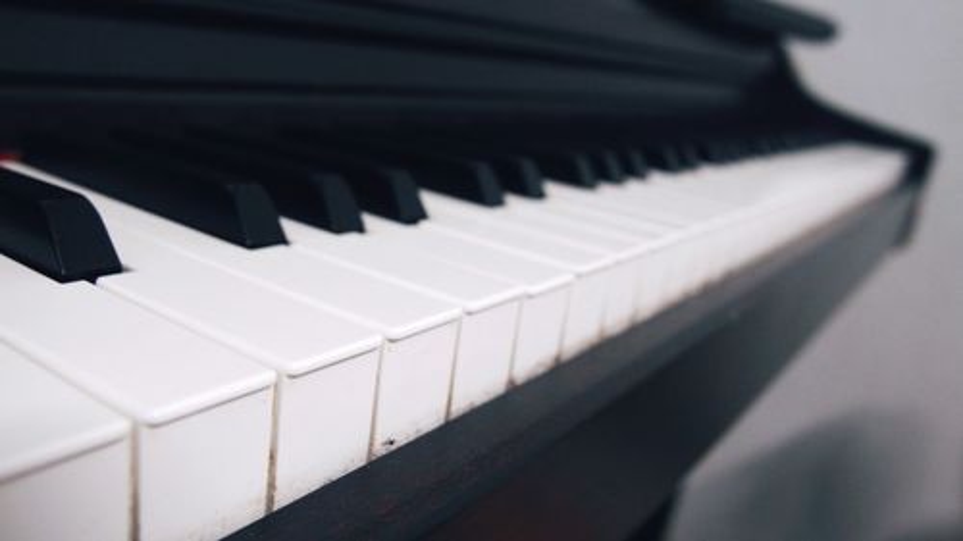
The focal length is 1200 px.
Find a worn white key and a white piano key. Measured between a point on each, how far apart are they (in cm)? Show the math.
Worn white key: at (341, 295), depth ≈ 22.8 cm
White piano key: at (278, 343), depth ≈ 20.2 cm
Offset across the image ≈ 1.1 cm
Depth offset = 22.8 − 20.2 = 2.6 cm
Straight-line distance = √(offset across the image² + depth offset²) = √(1.1² + 2.6²) = 2.8 cm
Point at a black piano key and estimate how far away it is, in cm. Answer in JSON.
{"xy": [166, 189], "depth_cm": 26.5}
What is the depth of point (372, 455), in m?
0.221
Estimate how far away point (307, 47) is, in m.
0.351
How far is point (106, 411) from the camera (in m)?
0.177
